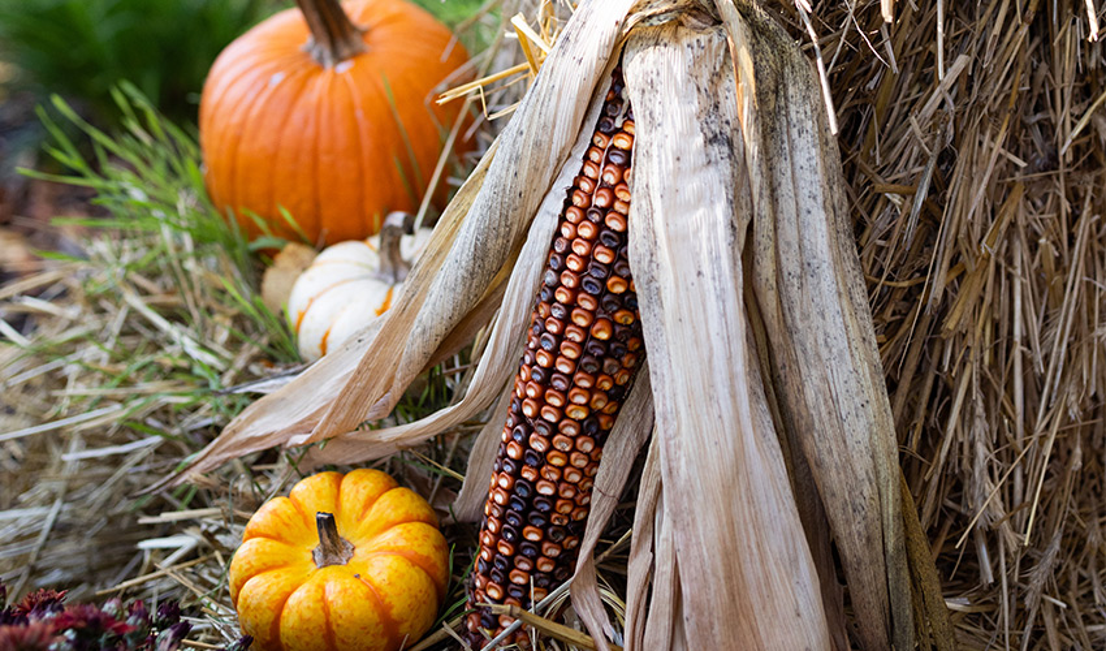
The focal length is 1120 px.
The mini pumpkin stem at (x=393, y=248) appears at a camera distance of 49 cm.
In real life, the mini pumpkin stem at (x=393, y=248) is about 3 cm long.
